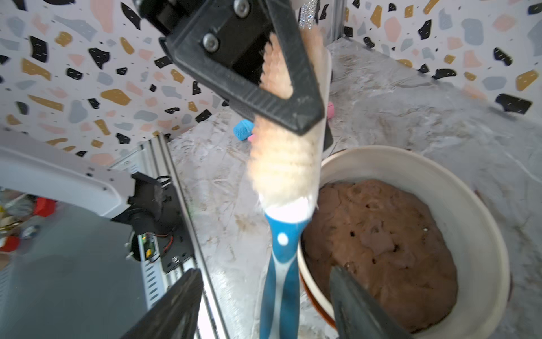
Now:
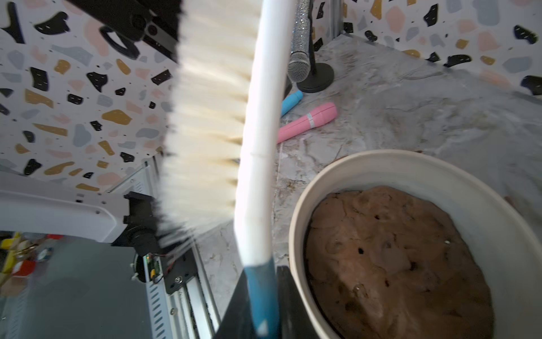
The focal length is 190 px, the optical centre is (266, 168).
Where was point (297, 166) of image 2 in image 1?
hidden
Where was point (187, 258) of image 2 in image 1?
[184, 239]
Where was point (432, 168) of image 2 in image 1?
[418, 165]
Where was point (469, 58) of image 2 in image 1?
[454, 73]
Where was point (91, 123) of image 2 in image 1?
[89, 100]
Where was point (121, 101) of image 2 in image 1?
[122, 80]
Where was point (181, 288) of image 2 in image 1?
[178, 267]
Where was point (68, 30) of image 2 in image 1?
[73, 1]
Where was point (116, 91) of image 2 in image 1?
[117, 70]
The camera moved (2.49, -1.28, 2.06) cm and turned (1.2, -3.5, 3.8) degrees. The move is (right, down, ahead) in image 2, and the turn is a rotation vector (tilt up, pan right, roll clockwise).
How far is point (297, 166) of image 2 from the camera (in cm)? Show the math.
Match in image 1: hidden, so can't triangulate
Estimated depth ~ 44.9 cm
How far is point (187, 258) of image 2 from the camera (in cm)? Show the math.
Match in image 1: (184, 239)
Lens distortion: small, but non-square pixels can throw off triangulation
Estimated depth ~ 41.1 cm
